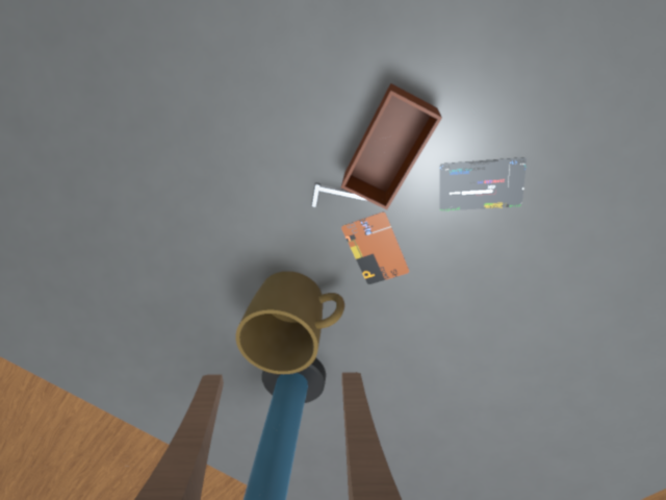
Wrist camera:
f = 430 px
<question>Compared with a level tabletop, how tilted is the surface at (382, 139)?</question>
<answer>0°</answer>
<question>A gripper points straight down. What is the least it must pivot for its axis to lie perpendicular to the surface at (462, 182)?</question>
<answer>0°</answer>
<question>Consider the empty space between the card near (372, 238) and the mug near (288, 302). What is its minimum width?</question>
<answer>1.5 inches</answer>
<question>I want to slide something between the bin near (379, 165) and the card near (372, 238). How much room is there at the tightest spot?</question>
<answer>0.8 inches</answer>
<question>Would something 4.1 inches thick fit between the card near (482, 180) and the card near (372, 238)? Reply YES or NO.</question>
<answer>NO</answer>
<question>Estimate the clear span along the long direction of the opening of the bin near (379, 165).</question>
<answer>3.8 inches</answer>
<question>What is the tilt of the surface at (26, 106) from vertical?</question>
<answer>90°</answer>
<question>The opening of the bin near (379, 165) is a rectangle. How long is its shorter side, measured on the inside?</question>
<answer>1.8 inches</answer>
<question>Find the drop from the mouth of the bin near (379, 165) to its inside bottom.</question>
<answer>1.5 inches</answer>
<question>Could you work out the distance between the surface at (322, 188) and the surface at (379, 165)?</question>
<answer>2.6 inches</answer>
